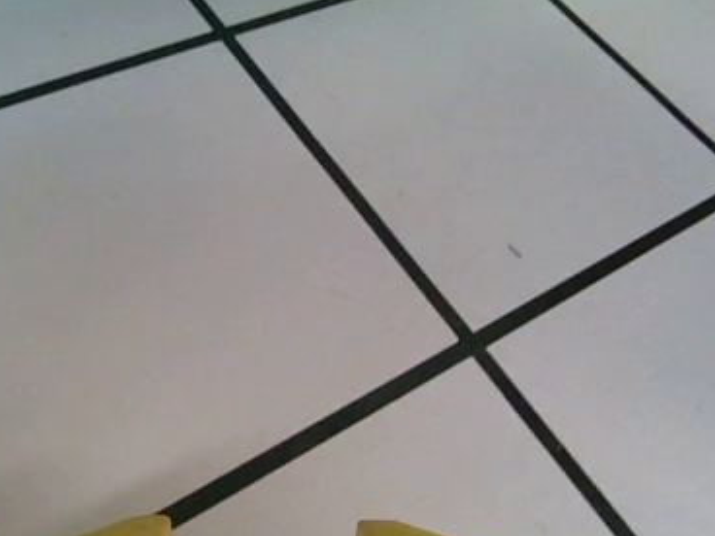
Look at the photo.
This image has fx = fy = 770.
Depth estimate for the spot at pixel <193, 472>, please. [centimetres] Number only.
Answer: 13
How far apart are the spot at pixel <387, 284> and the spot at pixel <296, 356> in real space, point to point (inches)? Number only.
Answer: 1
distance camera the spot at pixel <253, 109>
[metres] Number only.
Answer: 0.18
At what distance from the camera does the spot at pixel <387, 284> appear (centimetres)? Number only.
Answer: 17
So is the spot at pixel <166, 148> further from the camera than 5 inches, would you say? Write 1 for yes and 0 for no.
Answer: 1
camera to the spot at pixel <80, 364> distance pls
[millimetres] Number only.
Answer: 137
